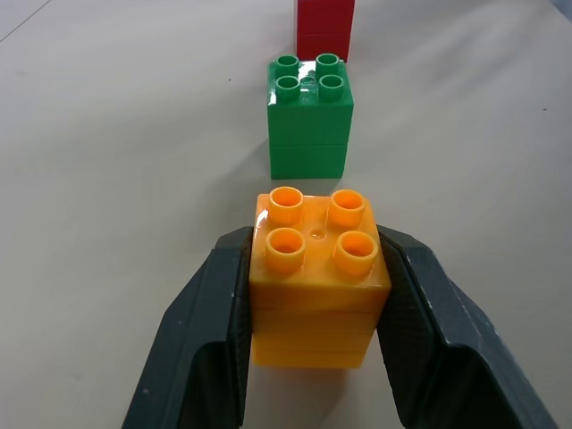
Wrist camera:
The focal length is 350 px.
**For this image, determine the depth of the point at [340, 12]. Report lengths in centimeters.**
~20.2 cm

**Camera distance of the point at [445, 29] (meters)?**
~0.246 m

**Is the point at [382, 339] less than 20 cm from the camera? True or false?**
true

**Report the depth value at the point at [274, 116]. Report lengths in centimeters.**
~13.9 cm

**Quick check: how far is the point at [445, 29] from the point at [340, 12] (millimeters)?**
~93 mm

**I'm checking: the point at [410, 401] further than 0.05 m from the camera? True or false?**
true

